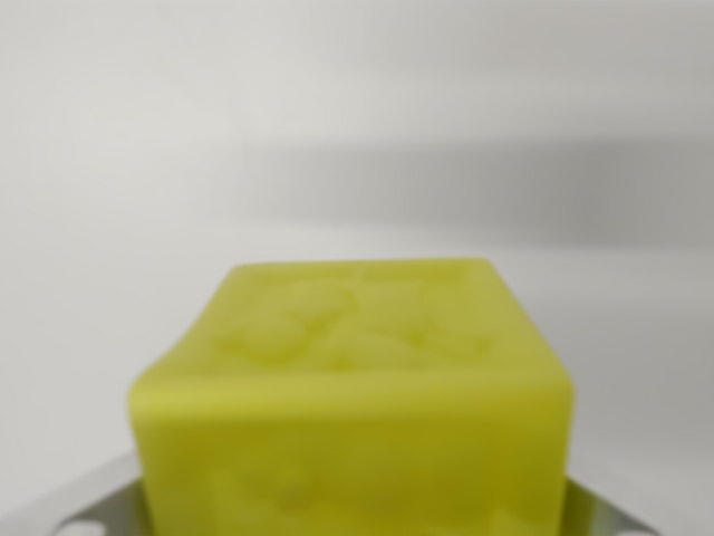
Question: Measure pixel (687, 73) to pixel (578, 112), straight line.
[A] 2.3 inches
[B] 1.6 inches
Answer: A

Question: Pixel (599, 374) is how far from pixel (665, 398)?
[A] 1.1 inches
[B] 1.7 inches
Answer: B

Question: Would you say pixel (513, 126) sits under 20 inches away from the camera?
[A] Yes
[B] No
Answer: A

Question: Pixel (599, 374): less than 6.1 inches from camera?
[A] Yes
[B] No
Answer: B

